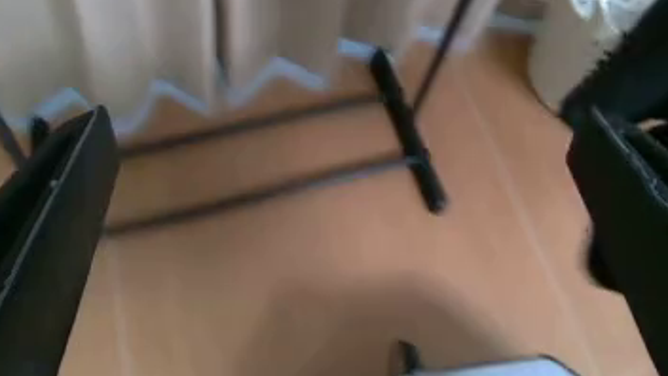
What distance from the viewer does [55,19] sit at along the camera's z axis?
1.05 m

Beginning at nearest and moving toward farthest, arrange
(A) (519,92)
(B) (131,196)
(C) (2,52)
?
(C) (2,52) < (B) (131,196) < (A) (519,92)

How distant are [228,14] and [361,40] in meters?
0.41

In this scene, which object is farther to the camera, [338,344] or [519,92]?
[519,92]

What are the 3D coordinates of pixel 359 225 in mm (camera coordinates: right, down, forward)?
(52, 74, 1285)

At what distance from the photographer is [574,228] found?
134.3 cm

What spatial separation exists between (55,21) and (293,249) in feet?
2.00

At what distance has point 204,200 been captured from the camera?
126.6cm

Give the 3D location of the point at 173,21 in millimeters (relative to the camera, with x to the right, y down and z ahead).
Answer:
(-299, -311, 1135)

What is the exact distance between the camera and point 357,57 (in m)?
1.46

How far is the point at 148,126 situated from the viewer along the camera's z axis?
1326 mm

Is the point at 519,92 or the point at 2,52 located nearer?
the point at 2,52

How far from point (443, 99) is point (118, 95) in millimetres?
719

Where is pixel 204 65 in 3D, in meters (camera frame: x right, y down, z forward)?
(-0.260, -0.246, 1.226)

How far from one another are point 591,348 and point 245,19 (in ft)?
2.99

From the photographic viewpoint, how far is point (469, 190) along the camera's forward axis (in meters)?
1.35

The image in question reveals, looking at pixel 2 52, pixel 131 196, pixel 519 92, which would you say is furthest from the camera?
pixel 519 92

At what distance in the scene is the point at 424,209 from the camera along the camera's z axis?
4.324ft

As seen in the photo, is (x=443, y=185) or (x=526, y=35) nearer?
(x=443, y=185)

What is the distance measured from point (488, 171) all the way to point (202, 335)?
27.33 inches

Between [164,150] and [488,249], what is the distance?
70.6cm

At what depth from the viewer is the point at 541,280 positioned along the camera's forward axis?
1.28 meters

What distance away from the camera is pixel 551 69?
137.0 cm
